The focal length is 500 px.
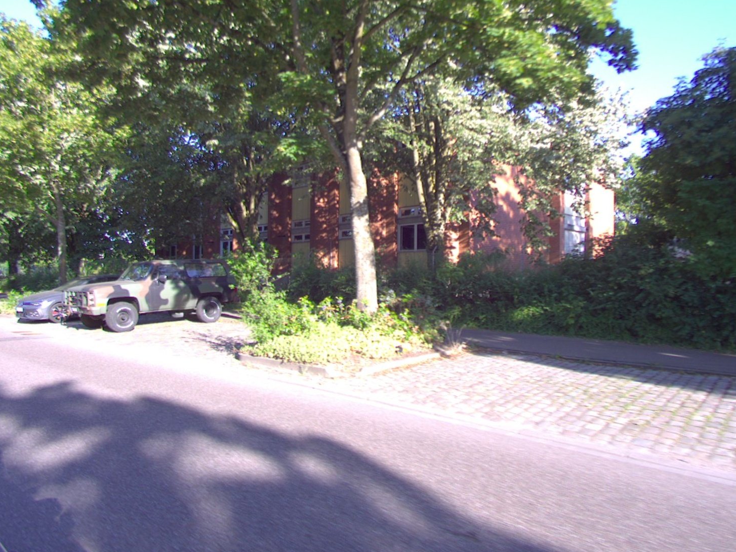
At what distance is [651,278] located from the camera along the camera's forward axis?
423 inches

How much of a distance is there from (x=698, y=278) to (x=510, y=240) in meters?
16.6

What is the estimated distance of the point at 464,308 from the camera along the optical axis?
1425 cm

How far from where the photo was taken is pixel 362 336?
8.96 meters

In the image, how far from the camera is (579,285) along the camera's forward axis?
42.1 ft

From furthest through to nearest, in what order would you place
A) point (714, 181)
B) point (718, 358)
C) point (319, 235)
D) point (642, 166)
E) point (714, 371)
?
point (319, 235), point (642, 166), point (714, 181), point (718, 358), point (714, 371)

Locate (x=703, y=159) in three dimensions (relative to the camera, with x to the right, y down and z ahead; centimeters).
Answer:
(649, -220, 979)

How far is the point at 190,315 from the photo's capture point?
634 inches

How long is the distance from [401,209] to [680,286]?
18.0m

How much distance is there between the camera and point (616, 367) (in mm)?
8618

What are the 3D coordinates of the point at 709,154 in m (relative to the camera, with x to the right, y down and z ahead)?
(6.57, -2.27, 9.75)

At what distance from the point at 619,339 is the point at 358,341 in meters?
6.20

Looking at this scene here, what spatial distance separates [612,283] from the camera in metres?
11.8

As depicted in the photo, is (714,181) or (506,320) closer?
(714,181)

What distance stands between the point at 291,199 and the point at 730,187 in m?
27.3

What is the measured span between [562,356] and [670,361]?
1730 millimetres

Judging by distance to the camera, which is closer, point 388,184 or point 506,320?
point 506,320

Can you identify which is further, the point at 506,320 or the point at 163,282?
the point at 163,282

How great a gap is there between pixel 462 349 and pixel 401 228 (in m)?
18.0

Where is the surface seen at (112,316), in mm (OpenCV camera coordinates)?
(-6787, 1048, 13270)

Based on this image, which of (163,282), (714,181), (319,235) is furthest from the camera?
(319,235)

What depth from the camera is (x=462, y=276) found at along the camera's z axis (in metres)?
13.9

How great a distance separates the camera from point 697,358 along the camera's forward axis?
366 inches
